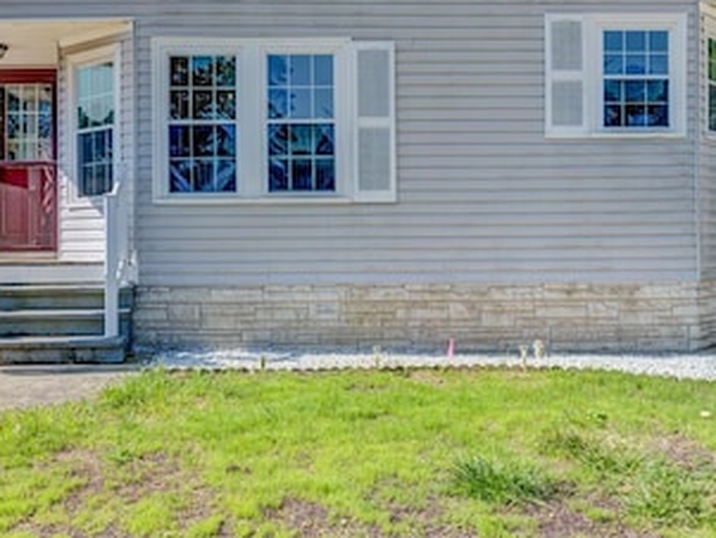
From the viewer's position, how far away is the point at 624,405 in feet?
18.0

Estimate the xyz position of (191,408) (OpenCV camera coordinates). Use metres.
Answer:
(-1.09, 0.91, 5.34)

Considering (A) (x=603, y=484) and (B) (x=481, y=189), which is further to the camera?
(B) (x=481, y=189)

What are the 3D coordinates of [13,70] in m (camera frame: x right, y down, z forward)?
(-4.17, -2.40, 9.63)

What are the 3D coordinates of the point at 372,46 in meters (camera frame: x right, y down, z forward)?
(0.14, -2.24, 8.18)

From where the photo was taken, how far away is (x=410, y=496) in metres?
3.74

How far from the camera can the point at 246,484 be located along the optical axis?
3838 mm

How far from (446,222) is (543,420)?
3.58m

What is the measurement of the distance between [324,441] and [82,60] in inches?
234

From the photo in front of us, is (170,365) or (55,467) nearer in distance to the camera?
(55,467)

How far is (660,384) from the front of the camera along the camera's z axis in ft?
21.2

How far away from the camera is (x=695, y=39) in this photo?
834cm

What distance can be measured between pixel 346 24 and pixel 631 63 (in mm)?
2920

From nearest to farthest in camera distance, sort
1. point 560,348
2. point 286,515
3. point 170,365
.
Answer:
1. point 286,515
2. point 170,365
3. point 560,348

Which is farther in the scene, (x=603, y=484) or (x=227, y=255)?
(x=227, y=255)

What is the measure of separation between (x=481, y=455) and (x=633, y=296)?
4765 millimetres

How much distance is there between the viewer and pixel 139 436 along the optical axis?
4.63m

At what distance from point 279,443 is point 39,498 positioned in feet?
4.33

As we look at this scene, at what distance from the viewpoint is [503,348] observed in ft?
27.5

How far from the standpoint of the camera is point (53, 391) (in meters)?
5.97

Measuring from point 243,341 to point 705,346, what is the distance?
4754 millimetres

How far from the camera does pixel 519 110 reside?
8295mm

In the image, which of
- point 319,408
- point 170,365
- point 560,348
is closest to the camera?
point 319,408
